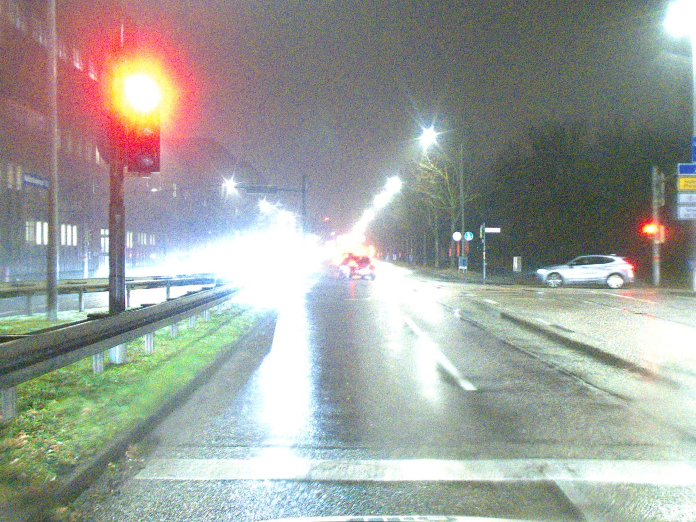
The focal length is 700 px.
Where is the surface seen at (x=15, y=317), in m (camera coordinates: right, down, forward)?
(-6.94, 1.12, 14.86)

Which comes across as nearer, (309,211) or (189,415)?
(189,415)

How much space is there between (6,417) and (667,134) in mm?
25459

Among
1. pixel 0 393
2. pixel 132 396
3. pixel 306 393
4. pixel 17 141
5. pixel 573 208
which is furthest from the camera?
pixel 573 208

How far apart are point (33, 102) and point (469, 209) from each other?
3414 centimetres

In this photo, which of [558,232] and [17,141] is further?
[558,232]

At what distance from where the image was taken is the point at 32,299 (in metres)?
14.5

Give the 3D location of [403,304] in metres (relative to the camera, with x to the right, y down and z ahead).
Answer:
(1.66, 1.25, 21.09)

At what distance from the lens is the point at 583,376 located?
9.25 m

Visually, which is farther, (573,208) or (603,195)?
(573,208)

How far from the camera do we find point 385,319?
16.7 m

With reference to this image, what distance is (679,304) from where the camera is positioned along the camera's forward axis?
20.9 meters

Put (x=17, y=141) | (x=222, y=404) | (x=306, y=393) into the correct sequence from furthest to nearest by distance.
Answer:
(x=17, y=141), (x=306, y=393), (x=222, y=404)

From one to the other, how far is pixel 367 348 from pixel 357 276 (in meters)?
30.3

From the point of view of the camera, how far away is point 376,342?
41.2 feet

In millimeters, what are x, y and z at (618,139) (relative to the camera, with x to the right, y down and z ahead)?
(20764, -8886, 53284)

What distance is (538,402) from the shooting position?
24.6 feet

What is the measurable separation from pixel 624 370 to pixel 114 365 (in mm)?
6705

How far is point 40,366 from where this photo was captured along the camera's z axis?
5.13 metres

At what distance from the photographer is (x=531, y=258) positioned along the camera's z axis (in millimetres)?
61407

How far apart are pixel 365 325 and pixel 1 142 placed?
43.3 m

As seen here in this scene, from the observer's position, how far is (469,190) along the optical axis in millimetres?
55987

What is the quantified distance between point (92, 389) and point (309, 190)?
117 feet
